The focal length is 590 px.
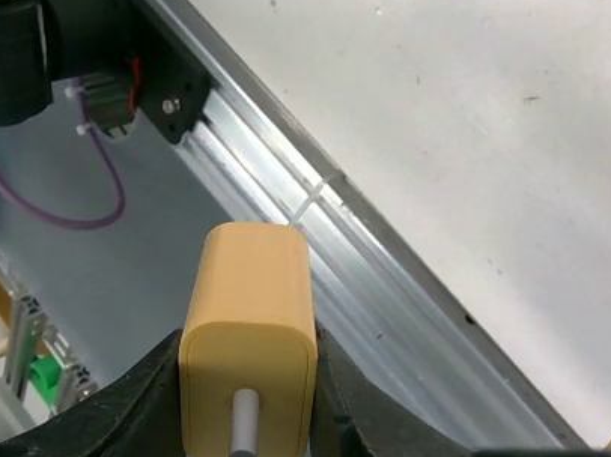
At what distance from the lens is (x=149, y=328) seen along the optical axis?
594 mm

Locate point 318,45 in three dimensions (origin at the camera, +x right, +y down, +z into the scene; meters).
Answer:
(0.007, -0.105, 0.348)

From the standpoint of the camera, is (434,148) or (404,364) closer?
(434,148)

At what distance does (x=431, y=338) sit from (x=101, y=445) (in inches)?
12.48

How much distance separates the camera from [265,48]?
37.3cm

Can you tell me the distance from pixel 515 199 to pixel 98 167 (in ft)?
1.28

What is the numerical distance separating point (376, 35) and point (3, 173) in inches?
21.49

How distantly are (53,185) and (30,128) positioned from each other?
0.06 m

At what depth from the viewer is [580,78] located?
0.876ft

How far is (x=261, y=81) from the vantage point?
15.29 inches

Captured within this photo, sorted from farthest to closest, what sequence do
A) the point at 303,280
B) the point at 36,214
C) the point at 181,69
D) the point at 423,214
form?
the point at 36,214, the point at 181,69, the point at 423,214, the point at 303,280

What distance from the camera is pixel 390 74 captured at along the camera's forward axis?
0.33 meters

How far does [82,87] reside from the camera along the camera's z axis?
0.50 metres

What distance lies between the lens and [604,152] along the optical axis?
272 millimetres

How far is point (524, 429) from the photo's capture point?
34.9 centimetres

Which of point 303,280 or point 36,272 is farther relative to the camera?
point 36,272

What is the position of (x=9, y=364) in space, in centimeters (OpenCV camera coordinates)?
(-43.2, 19.8, 82.6)

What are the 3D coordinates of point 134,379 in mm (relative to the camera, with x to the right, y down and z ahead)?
(-30, 27, 102)

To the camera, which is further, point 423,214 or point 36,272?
point 36,272

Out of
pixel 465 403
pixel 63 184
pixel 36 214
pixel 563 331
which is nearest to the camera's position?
pixel 563 331

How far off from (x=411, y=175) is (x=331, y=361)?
0.24 metres

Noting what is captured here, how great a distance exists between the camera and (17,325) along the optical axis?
77.4 cm

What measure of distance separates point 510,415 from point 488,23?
0.22 meters
